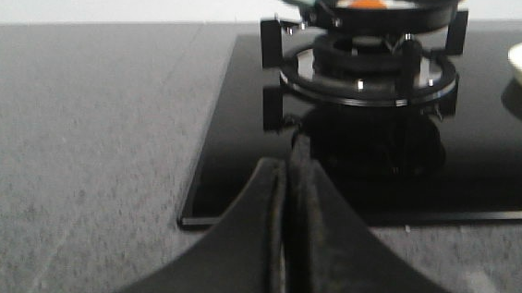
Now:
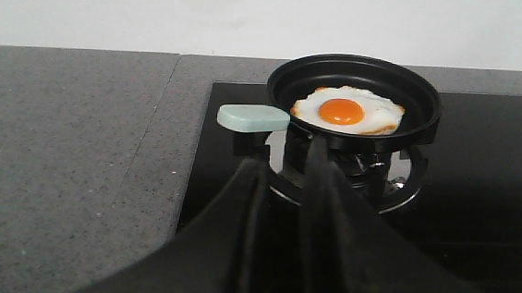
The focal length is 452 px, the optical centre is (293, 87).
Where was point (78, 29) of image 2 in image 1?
[106, 3]
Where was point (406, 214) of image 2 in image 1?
[441, 102]
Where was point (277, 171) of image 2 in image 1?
[307, 77]
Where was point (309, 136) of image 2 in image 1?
[337, 21]
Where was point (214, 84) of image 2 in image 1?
[238, 36]
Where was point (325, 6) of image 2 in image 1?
out of view
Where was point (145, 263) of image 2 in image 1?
on the gripper
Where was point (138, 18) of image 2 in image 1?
out of view
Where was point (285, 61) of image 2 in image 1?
hidden
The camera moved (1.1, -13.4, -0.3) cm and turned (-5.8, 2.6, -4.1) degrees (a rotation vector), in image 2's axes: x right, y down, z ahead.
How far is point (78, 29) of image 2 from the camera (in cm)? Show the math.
In image 1: (106, 3)
Lens distortion: small
Without the rotation = (106, 3) rotated by (5.8, -2.6, 4.1) degrees = (85, -62)
Parallax in y = -62 - 29 = -91 px
Pixels from centre = -62 - 87 = -149 px
Depth = (focal length * move down - pixels from centre * move ahead) / parallax = (452 * (-13.4) - (-149) * (-0.3)) / (-91) = (-6056.8 - 44.7) / (-91) = -6101.5 / (-91) = 67.0 cm
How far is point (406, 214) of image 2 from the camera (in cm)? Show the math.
In image 1: (441, 102)
Lens distortion: small
Without the rotation = (441, 102) rotated by (5.8, -2.6, 4.1) degrees = (419, 66)
Parallax in y = 66 - 214 = -148 px
Pixels from centre = 66 - 87 = -21 px
Depth = (focal length * move down - pixels from centre * move ahead) / parallax = (452 * (-13.4) - (-21) * (-0.3)) / (-148) = (-6056.8 - 6.3) / (-148) = -6063.1 / (-148) = 41.0 cm
